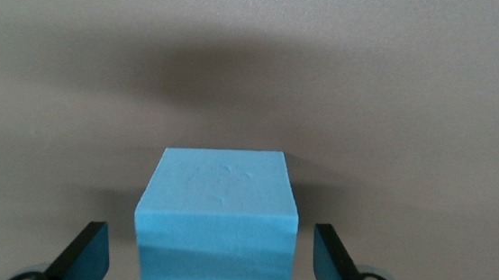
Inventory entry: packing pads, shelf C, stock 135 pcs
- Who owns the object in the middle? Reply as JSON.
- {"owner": null, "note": "can't tell from the photo"}
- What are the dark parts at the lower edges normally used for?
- They are normally used for grasping and holding things.
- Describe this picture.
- A light blue block sits on a plain greyish-brown surface, with a dark gripper finger on either side of it.
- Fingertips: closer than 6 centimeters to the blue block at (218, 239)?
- yes
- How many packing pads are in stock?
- 135 pcs
